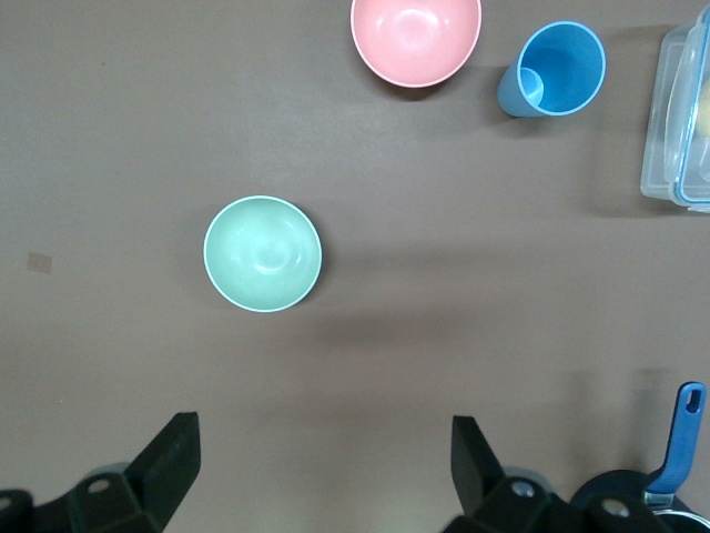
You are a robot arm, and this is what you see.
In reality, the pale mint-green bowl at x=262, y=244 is 13.5 centimeters wide.
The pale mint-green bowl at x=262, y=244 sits 53.5 centimeters from the camera.
